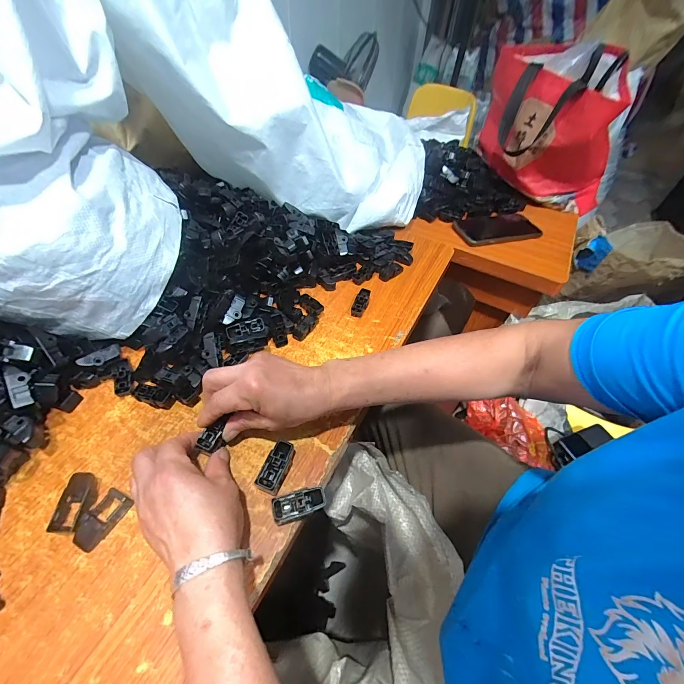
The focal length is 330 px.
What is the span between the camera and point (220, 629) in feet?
0.704

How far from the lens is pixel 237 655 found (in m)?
0.208

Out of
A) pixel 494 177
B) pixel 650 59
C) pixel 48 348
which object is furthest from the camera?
pixel 650 59

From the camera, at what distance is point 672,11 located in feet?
5.241

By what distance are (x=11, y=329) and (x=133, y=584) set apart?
288mm

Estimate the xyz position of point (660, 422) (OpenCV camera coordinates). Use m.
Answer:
(0.222, 0.056, 0.230)

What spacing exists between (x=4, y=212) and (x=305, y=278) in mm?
328

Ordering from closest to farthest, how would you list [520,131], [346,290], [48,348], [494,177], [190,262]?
[48,348]
[190,262]
[346,290]
[520,131]
[494,177]

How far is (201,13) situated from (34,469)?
0.565 metres

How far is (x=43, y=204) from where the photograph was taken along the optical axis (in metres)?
0.302

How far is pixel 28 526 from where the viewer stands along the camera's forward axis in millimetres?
303

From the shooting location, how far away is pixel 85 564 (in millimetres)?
288

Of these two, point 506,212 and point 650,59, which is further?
point 650,59

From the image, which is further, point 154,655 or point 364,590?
point 364,590

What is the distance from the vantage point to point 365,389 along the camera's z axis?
1.091ft

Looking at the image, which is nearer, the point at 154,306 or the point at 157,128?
the point at 154,306

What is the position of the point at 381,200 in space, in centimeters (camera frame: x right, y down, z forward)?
(7.4, -26.3, 61.3)

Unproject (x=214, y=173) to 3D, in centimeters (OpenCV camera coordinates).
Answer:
(-22.8, -30.1, 58.9)

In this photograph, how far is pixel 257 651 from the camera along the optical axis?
21.5 centimetres

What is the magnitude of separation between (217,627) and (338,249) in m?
0.472

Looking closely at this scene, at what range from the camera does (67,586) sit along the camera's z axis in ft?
0.912

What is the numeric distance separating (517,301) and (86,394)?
725mm

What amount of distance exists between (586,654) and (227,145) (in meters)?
0.644
